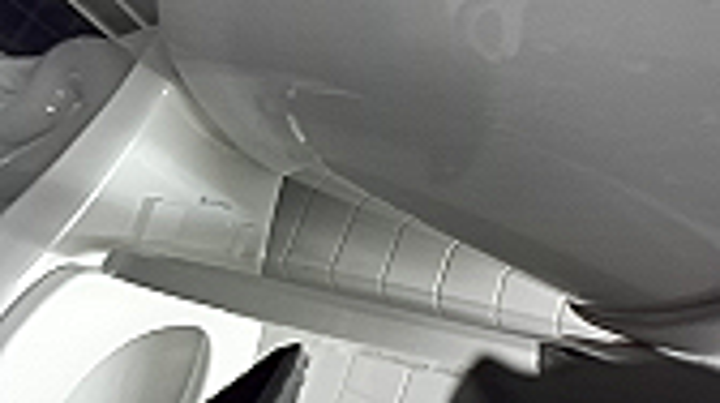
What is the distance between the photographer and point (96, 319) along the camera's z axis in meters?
0.307

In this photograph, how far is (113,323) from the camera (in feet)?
1.068

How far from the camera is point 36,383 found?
0.906 ft

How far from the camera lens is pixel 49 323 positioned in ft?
0.894

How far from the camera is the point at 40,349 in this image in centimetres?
27.1
